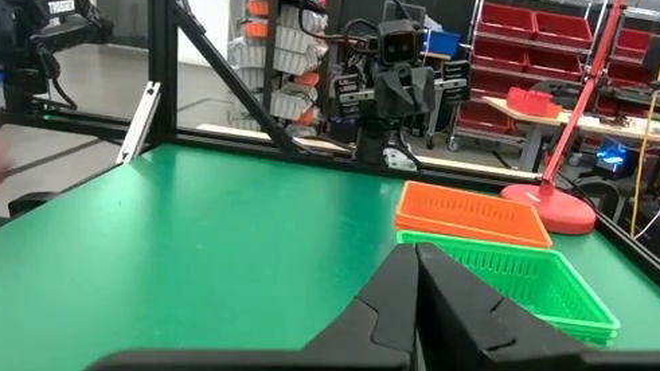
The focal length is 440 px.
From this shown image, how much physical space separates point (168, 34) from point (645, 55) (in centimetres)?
334.9

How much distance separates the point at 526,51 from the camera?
3149 mm

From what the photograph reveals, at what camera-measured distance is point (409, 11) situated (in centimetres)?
60.7

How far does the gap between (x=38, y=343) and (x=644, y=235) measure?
9.741ft

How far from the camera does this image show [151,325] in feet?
1.12

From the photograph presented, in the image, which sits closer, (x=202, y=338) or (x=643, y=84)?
(x=202, y=338)

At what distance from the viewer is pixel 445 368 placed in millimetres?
75

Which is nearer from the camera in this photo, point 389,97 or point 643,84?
point 389,97

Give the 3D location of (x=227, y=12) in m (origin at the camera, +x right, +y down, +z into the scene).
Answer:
(-0.949, -1.627, 4.187)

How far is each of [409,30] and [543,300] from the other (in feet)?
1.19

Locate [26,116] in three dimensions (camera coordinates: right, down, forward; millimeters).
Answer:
(-520, -119, 795)

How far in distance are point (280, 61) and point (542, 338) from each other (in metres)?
2.79

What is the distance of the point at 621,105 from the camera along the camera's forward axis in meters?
2.92

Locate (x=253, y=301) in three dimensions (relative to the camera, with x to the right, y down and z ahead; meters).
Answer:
(-0.065, 0.100, 0.382)

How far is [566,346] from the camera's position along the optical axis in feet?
0.18

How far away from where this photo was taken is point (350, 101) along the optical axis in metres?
0.58

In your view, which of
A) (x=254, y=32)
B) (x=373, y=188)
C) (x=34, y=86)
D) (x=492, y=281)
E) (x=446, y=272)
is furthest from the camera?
(x=254, y=32)

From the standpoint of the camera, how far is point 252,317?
1.187 feet

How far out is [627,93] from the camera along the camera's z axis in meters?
2.77

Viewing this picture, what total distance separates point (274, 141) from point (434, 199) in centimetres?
34.7

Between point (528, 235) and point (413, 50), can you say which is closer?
point (528, 235)

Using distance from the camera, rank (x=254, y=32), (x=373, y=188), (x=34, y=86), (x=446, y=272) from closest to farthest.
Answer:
1. (x=446, y=272)
2. (x=373, y=188)
3. (x=34, y=86)
4. (x=254, y=32)

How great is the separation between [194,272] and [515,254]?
0.29 m
